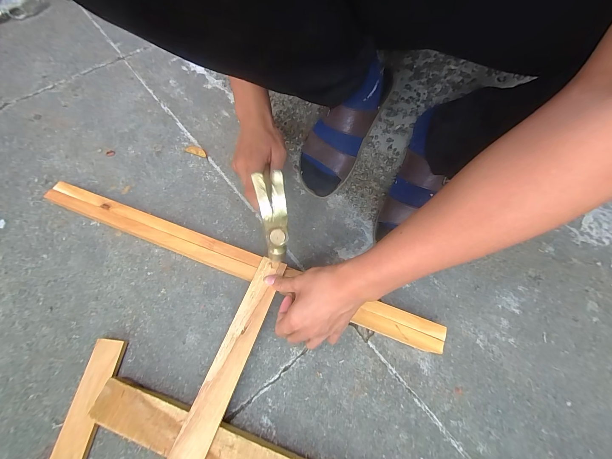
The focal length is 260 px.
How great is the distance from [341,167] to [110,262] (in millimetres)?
426

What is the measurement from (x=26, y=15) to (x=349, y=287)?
1231mm

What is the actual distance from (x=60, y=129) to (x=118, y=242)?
0.344 m

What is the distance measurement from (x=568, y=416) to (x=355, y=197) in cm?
43.0

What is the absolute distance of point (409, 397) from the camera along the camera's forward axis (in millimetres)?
355

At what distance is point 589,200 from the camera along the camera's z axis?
0.152 metres

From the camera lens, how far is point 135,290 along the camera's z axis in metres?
0.417

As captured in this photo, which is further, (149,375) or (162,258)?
(162,258)

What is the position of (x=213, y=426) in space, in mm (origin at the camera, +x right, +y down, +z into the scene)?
(-110, 234, 308)

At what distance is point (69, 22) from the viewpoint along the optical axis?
746 millimetres

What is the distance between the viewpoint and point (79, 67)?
26.17 inches

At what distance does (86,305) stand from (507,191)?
555 millimetres

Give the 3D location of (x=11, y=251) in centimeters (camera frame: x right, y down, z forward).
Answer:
(-51.1, 3.8, 45.0)

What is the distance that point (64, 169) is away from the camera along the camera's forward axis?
52.3cm

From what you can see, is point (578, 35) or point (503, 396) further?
point (503, 396)

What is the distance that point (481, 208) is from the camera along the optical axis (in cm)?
18.3

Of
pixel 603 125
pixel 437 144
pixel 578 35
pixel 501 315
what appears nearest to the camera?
pixel 603 125

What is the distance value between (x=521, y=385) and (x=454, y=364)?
9.4 centimetres

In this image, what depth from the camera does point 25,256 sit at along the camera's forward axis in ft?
1.465

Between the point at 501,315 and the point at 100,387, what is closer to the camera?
the point at 100,387

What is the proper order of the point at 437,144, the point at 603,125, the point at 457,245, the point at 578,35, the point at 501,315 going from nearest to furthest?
the point at 603,125 < the point at 457,245 < the point at 578,35 < the point at 437,144 < the point at 501,315

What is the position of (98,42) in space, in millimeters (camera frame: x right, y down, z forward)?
(-566, -512, 709)

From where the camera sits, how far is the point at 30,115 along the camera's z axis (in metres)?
0.583
